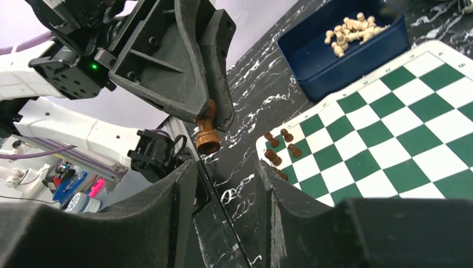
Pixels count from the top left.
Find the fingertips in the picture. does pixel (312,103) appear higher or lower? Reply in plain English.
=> In the picture, pixel (312,103) appears higher than the fingertips.
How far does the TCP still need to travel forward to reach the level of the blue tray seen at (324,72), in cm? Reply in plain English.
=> For the fingertips to be even with the blue tray seen at (324,72), the arm must advance 25.5 cm.
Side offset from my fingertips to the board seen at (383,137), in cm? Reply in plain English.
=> The lateral move that lines the hand up with the board seen at (383,137) is 21.3 cm right.
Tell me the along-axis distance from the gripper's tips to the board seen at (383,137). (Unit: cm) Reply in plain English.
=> In the pointing direction, the distance still to close between the jaws and the board seen at (383,137) is 12.9 cm.
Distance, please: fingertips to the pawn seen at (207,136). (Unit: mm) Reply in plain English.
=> From the end effector fingertips to the pawn seen at (207,136) it is 26 mm.
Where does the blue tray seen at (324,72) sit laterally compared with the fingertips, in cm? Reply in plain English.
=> The sideways correction needed to align the end effector with the blue tray seen at (324,72) is 15.7 cm right.
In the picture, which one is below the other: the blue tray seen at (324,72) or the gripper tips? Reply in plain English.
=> In the picture, the gripper tips are below the blue tray seen at (324,72).
